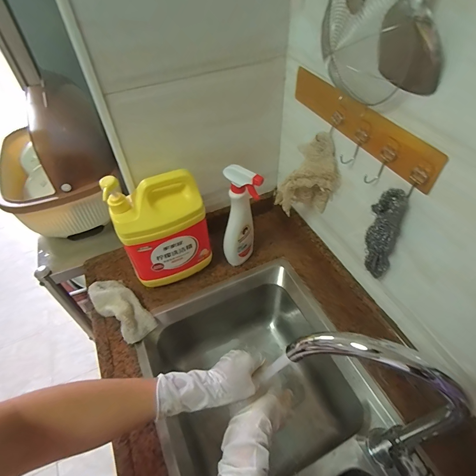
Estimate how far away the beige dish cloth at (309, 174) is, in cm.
62.0
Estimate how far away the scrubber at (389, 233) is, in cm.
51.0
